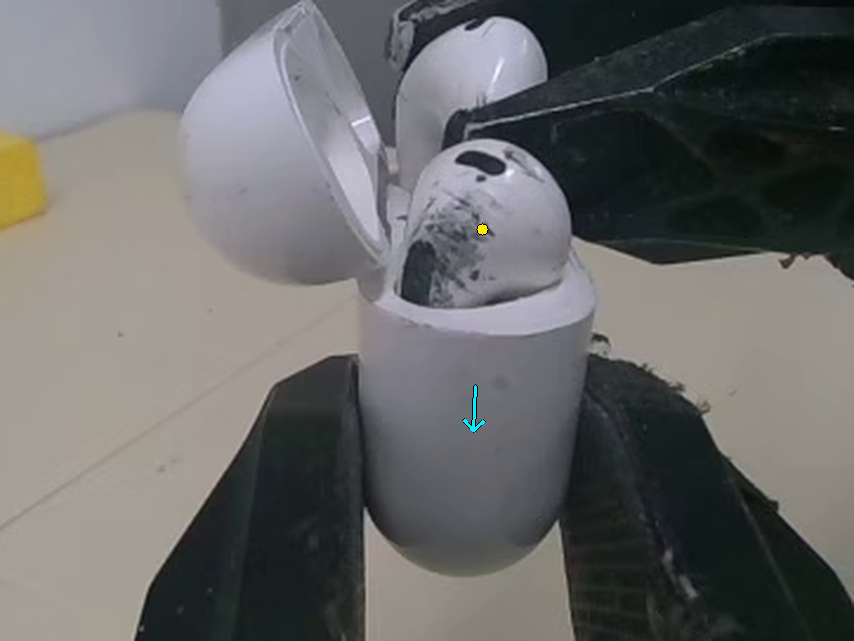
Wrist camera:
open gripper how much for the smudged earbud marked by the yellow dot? about 0.013 m
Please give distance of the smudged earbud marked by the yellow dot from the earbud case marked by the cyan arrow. about 0.016 m
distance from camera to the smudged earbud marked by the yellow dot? about 0.073 m
